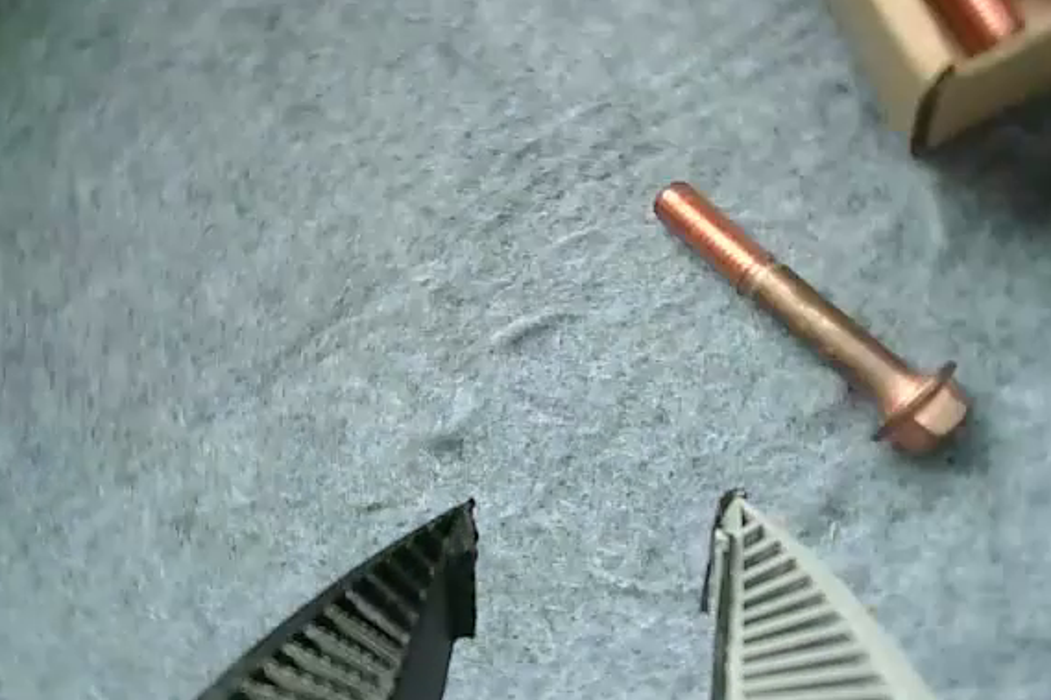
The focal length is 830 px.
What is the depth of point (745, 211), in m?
0.175
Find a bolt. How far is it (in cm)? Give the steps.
Position in the image: (808, 314)
Edge pixels: (684, 243), (957, 429)
Apparent size = √((957 − 684)² + (429 − 243)²) = 330 px
Physical size ≈ 6.5 cm
Depth = focal length × physical size / apparent size = 830 × 6.5 / 330 = 16.3 cm
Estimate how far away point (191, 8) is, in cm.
23.4
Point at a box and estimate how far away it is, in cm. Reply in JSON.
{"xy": [1002, 65], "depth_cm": 12.0}
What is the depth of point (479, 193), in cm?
20.0
